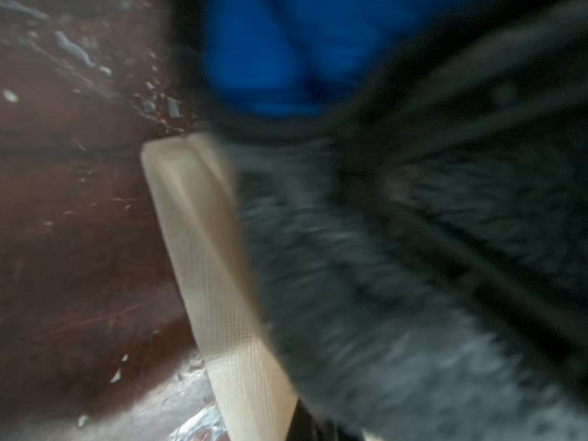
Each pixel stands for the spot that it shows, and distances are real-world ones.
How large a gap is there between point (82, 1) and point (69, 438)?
141mm

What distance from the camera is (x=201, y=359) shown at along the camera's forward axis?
4.83 inches

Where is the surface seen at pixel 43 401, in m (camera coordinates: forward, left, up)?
(0.098, 0.083, -0.057)

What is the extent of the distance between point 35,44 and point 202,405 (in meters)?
0.138

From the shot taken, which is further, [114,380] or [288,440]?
[114,380]

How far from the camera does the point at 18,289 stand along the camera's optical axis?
0.095 meters

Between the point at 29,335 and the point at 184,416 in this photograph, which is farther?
the point at 184,416

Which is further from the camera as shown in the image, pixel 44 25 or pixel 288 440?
pixel 44 25

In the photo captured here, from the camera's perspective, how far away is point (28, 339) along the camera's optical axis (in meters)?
0.096

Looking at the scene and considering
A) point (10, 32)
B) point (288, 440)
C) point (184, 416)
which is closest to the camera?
point (288, 440)

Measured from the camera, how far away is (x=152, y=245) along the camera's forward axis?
0.112 m

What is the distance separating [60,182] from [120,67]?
0.043 metres

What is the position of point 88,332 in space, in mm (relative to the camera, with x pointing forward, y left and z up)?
(103, 72, -37)

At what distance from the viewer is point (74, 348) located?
0.102 metres

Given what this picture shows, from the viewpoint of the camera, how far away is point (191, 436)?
0.122m

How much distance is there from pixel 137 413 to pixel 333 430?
0.289 ft

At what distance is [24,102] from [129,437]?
0.381 ft

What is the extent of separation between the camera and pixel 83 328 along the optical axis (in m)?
0.103

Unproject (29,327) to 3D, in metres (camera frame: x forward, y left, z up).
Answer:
(0.096, 0.085, -0.032)

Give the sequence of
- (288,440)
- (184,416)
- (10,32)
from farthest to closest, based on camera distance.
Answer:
(184,416)
(10,32)
(288,440)

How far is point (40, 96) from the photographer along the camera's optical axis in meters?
0.095

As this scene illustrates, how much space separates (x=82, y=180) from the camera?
101 mm
